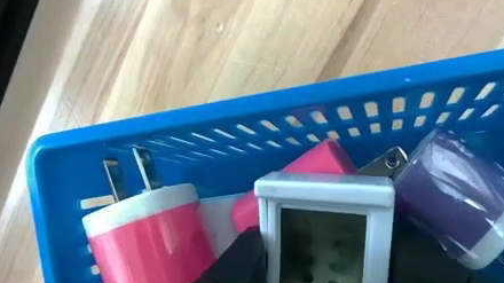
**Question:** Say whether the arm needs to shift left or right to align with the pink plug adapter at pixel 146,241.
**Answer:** Left!

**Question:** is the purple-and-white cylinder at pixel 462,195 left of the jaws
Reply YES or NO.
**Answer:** NO

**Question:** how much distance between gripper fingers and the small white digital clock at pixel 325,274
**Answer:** 0.7 inches from the fingertips.

